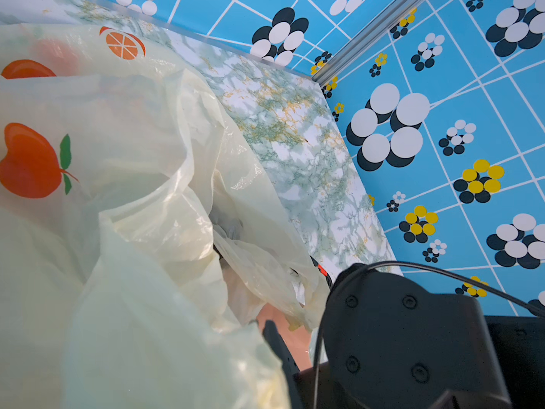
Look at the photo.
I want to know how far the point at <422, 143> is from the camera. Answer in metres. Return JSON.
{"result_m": 0.677}
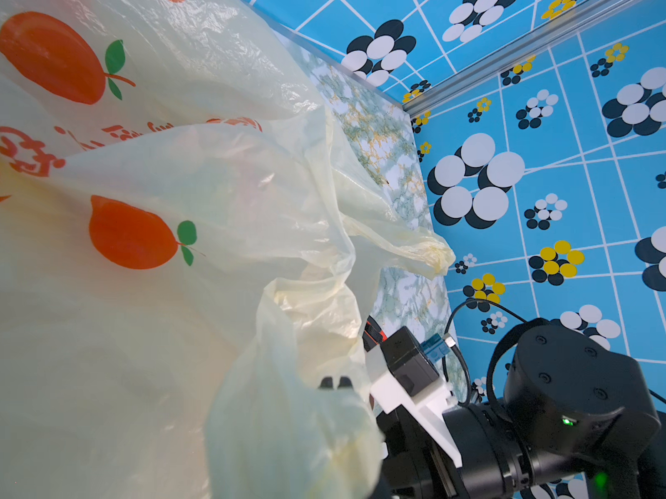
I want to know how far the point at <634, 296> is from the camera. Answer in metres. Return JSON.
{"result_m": 0.538}
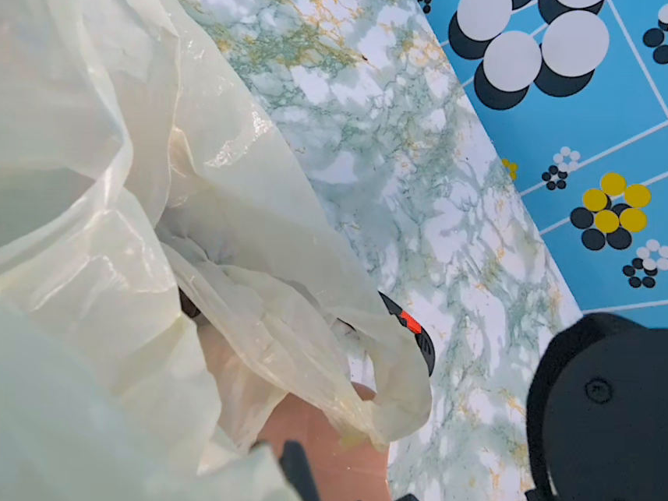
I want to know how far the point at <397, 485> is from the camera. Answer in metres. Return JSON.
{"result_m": 0.416}
